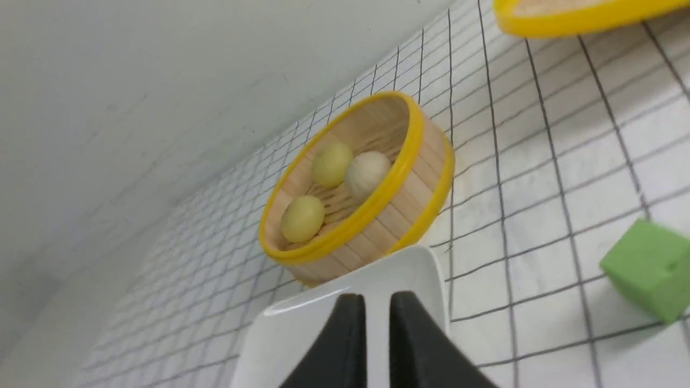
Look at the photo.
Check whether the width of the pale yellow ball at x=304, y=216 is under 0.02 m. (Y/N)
N
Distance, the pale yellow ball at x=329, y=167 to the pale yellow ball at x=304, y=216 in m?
The straight-line distance between the pale yellow ball at x=329, y=167 and the pale yellow ball at x=304, y=216 is 0.071 m.
